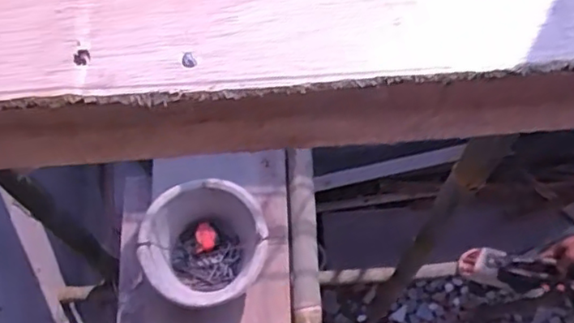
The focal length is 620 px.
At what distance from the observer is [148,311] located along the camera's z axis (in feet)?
4.753

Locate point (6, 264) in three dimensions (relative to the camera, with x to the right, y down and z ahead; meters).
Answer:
(-0.793, 0.290, 1.751)

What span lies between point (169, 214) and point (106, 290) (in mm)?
985

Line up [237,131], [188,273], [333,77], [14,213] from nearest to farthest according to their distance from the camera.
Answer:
[333,77] < [237,131] < [188,273] < [14,213]

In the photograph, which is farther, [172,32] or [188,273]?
[188,273]

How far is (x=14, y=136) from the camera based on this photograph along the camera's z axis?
9.44 inches

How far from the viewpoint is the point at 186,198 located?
130.4 cm

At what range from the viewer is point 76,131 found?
9.42 inches

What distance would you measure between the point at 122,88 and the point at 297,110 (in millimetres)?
64

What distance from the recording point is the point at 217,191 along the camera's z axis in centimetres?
131.2

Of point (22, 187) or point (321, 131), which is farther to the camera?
point (22, 187)

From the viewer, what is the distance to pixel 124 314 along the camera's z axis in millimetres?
1412

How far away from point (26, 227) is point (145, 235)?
0.885m

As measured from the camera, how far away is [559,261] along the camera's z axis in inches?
45.12

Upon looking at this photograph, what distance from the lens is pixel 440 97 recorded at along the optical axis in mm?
234

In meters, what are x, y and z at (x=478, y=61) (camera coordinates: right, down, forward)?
(0.068, -0.036, 0.219)

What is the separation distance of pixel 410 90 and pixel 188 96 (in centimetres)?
8.0

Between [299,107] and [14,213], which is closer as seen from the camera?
[299,107]

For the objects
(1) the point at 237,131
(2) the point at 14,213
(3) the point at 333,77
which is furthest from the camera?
(2) the point at 14,213

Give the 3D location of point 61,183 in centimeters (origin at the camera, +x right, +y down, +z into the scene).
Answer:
(-72.0, 6.9, 197.7)

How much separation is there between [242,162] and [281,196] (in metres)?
0.132

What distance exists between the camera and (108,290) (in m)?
2.166

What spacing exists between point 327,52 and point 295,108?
0.080ft
